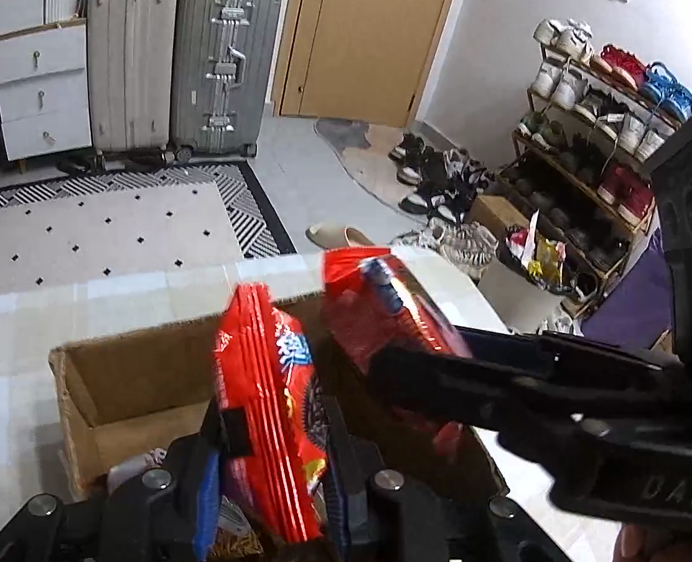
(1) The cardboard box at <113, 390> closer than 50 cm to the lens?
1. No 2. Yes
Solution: 2.
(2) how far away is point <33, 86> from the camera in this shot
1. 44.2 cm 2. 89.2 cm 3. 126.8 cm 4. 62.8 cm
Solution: 2.
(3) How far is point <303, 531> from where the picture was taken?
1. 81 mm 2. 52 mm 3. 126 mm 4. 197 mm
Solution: 1.
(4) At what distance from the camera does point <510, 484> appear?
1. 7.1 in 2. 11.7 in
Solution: 2.
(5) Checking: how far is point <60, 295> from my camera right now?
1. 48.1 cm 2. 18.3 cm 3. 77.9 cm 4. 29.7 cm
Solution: 4.
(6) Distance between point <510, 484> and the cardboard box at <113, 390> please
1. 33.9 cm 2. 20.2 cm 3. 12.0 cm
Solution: 1.
